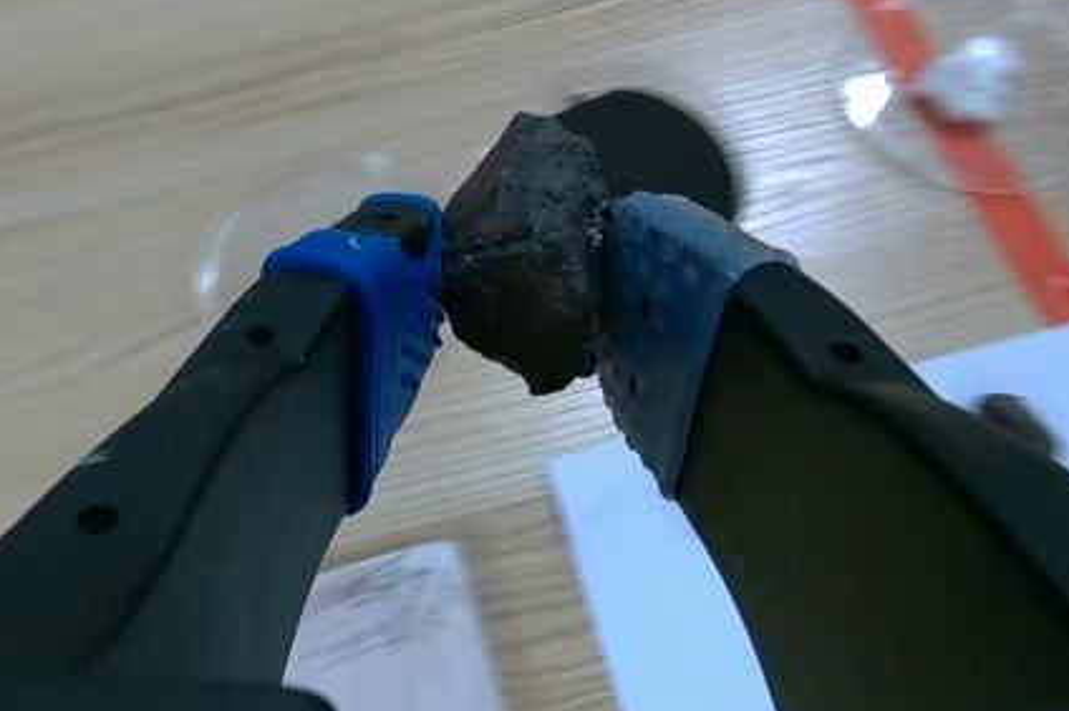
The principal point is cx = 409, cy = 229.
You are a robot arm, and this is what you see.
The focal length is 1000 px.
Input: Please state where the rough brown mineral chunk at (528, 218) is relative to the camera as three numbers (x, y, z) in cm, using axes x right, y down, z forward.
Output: [1.5, -0.2, 12.5]
